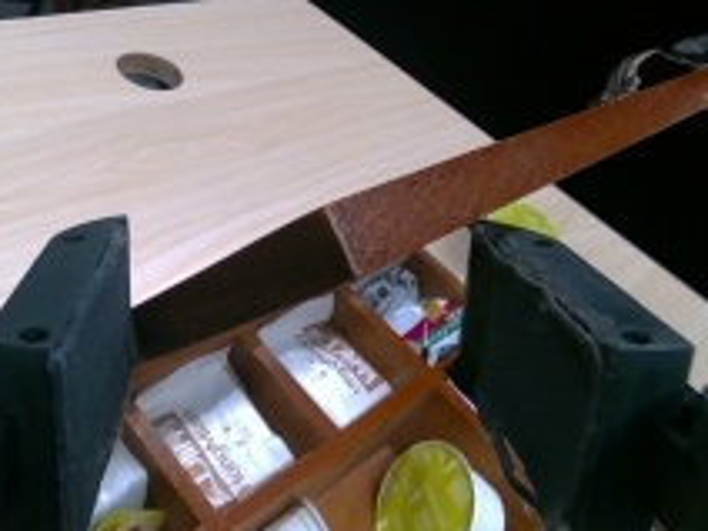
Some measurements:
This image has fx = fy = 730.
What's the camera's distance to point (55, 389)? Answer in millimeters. 66mm.
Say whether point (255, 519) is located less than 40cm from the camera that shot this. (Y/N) Y.
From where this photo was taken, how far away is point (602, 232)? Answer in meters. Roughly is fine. 0.59m.
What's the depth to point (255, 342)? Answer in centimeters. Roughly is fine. 30cm.
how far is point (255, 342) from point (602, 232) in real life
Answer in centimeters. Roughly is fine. 38cm.
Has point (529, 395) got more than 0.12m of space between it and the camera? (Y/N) N.
